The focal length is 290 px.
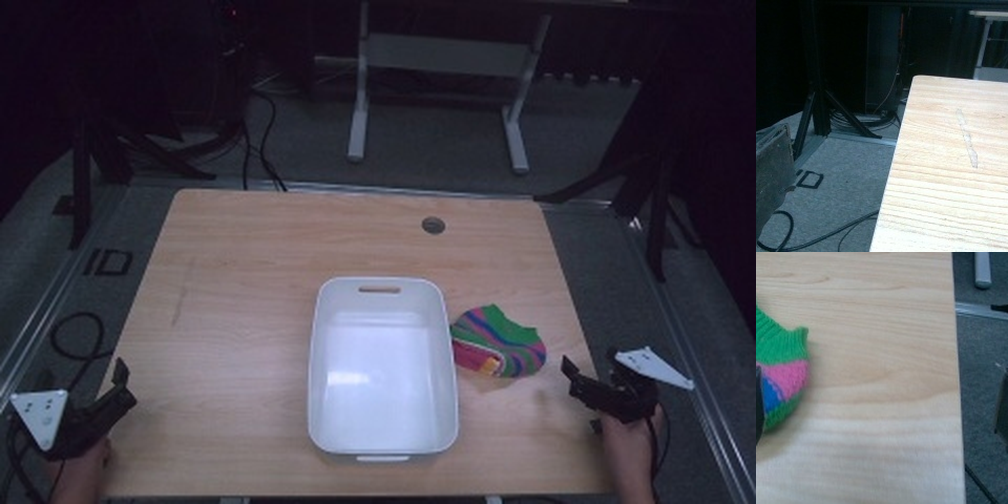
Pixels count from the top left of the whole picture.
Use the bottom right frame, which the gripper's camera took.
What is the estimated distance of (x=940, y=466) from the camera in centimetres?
14.9

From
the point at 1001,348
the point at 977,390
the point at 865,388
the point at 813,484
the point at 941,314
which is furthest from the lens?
the point at 1001,348

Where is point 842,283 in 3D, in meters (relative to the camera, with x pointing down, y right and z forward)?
(-0.082, -0.034, 0.251)

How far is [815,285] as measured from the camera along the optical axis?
9.72 inches

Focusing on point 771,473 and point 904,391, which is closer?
point 771,473

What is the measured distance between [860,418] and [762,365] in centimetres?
6.4

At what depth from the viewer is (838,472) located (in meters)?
0.142

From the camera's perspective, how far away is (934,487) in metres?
0.142

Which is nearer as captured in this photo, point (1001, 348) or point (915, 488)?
point (915, 488)

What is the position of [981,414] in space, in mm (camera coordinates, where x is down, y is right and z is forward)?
(113, 307, 956)

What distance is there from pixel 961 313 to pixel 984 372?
1.115 ft

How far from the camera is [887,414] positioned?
0.546 ft

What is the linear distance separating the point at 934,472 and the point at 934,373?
6.5cm

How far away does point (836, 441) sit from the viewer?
15.2 cm

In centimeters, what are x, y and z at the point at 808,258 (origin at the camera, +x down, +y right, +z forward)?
(-11.7, -7.2, 27.6)

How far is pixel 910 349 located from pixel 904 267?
0.113 metres

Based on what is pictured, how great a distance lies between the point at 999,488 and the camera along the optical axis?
2.642 ft

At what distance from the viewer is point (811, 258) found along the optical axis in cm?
27.7

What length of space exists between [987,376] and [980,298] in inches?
18.65

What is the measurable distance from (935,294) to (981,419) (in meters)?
0.765

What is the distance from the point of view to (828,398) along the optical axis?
0.169 metres

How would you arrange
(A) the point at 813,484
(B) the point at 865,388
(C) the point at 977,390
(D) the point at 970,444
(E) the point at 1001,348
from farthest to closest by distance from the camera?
(E) the point at 1001,348 → (C) the point at 977,390 → (D) the point at 970,444 → (B) the point at 865,388 → (A) the point at 813,484

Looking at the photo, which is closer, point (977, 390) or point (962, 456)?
point (962, 456)
